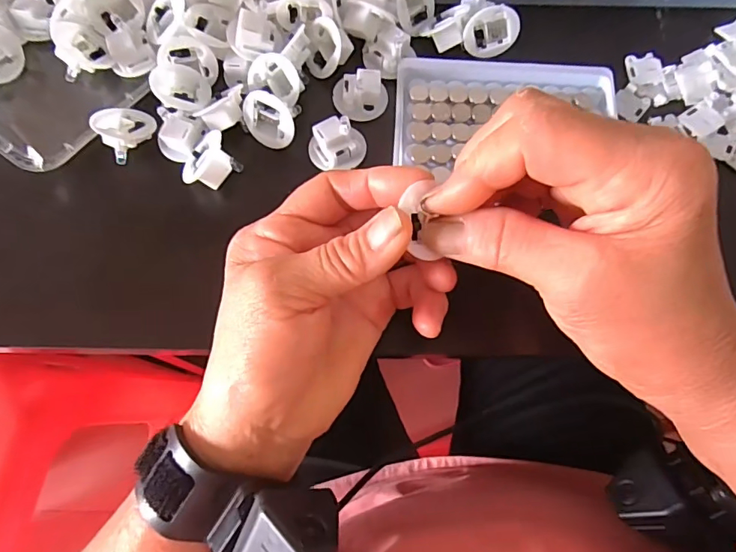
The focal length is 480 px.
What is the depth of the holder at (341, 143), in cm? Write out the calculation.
Opposite edges: (308, 144), (367, 144)
True span ~ 3.3 cm
Span in pixels = 367 - 308 = 59 px
Depth = focal length * true span / span in pixels = 480 * 3.3 / 59 = 26.8 cm
